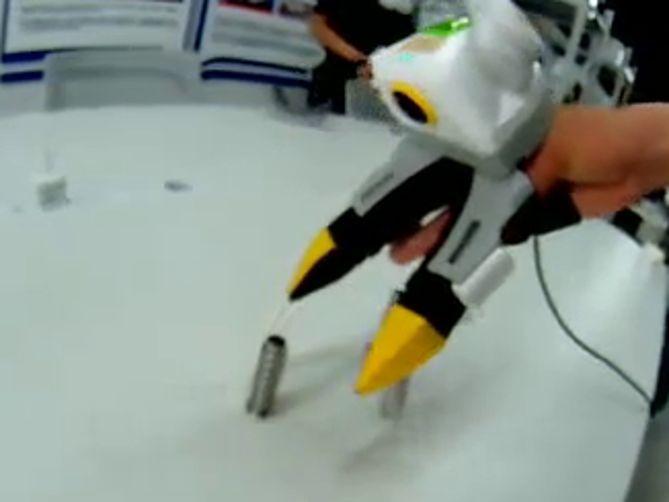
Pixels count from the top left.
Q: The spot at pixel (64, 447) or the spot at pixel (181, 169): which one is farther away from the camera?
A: the spot at pixel (181, 169)
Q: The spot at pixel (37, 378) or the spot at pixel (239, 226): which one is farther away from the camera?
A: the spot at pixel (239, 226)
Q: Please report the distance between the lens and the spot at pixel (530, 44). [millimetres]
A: about 164 millimetres
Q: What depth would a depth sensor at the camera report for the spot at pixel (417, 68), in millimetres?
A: about 183 millimetres
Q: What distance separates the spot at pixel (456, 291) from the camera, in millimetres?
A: about 199 millimetres
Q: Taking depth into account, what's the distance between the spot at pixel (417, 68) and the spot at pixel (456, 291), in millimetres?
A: about 104 millimetres
